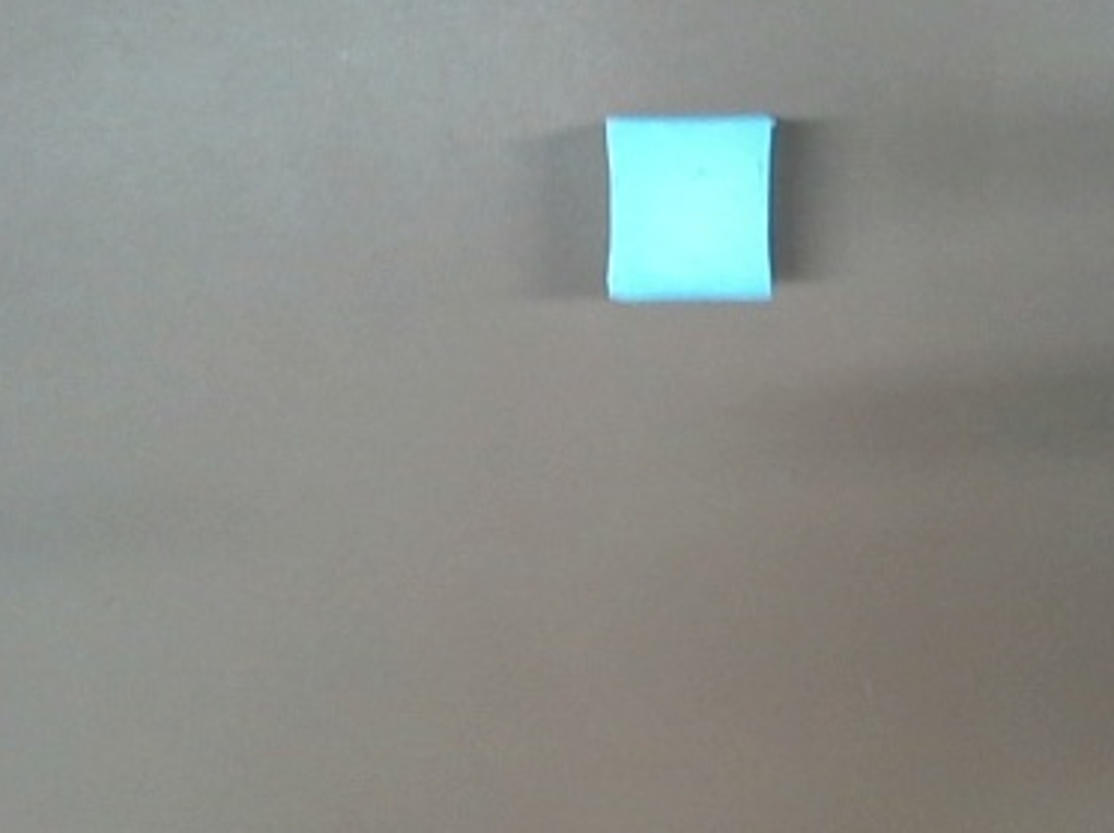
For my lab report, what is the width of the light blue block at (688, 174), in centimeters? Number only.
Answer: 5.6
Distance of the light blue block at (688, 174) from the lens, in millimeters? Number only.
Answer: 405
